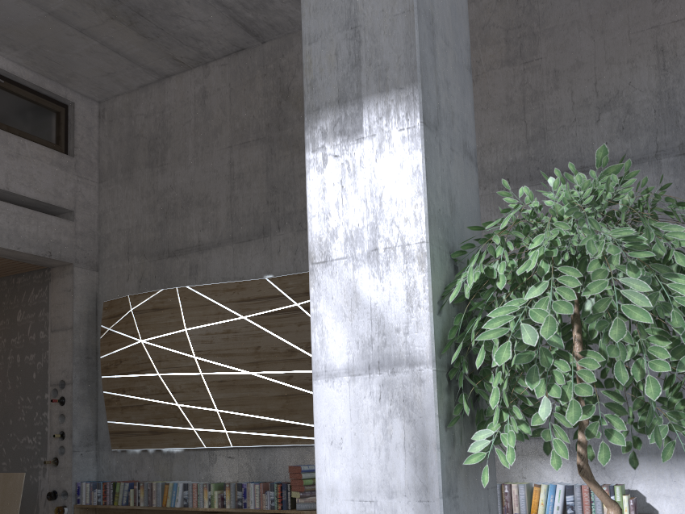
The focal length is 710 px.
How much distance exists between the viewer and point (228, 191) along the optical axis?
695 centimetres

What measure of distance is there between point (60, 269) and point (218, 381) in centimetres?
234

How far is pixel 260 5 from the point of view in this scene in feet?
21.2

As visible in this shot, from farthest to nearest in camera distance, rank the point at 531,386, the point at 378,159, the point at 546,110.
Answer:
the point at 546,110
the point at 378,159
the point at 531,386

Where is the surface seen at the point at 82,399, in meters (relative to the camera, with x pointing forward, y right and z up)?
(7.15, -2.67, -1.46)

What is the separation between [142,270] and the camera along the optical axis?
7329 mm

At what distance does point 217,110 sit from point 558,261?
18.9 feet

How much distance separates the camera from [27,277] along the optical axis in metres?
7.71

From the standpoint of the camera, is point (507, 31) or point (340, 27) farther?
point (507, 31)

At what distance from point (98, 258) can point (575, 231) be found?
21.6ft

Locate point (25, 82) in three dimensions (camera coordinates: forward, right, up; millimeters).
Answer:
(7363, -3162, 1716)

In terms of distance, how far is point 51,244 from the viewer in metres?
7.19

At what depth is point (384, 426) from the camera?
1.99 m

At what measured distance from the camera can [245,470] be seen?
625 centimetres

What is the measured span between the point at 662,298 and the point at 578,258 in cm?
24

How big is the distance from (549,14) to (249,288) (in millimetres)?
3327

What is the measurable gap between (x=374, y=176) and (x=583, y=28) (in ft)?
13.2

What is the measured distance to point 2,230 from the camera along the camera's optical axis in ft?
22.1

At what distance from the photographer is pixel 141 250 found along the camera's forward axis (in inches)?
291

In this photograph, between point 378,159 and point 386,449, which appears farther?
point 378,159

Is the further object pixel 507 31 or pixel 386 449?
pixel 507 31

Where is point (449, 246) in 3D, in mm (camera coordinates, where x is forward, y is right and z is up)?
(2185, 326, 30)

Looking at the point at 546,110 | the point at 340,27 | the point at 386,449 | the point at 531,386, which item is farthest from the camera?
the point at 546,110
